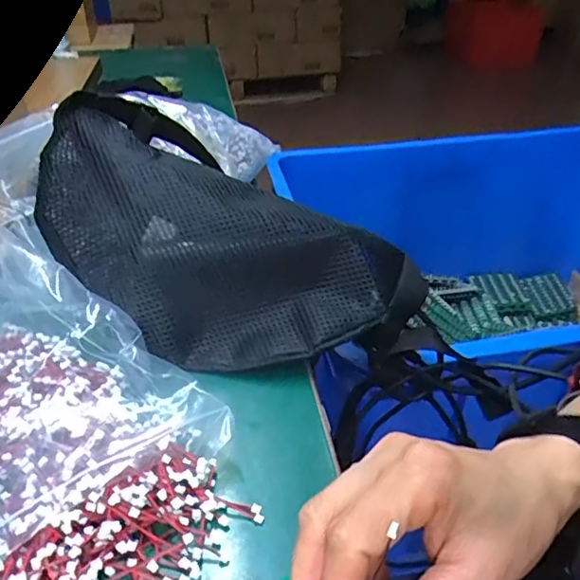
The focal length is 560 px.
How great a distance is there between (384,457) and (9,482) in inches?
7.87

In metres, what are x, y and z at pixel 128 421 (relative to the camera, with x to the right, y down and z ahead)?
(-0.095, 0.077, 0.329)

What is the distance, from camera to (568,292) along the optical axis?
983mm

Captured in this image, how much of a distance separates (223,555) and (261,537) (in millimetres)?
21

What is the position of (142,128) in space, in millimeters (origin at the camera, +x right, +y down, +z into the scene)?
(-117, -129, 447)

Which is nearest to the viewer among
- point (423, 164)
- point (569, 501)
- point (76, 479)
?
point (569, 501)

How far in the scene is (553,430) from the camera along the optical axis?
0.909 feet

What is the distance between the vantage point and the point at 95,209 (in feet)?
1.387

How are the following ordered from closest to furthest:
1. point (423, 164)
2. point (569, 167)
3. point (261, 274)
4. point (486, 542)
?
point (486, 542) < point (261, 274) < point (423, 164) < point (569, 167)

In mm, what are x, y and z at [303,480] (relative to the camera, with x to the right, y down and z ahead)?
(8, 108, 318)

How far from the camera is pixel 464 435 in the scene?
457 mm

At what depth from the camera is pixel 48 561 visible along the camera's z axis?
0.265 m

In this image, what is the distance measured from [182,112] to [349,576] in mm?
477

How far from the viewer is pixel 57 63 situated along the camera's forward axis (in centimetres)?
107.7

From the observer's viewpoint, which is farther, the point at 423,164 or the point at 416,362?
the point at 423,164

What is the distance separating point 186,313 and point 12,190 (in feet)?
0.729

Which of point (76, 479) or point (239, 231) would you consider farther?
point (239, 231)

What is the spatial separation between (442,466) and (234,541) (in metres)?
0.128

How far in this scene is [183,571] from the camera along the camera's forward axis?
10.71 inches

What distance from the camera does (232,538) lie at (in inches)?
11.39

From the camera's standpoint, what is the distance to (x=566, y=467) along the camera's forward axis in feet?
0.831

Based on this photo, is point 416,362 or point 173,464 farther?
point 416,362

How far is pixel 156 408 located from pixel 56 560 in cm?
9.4
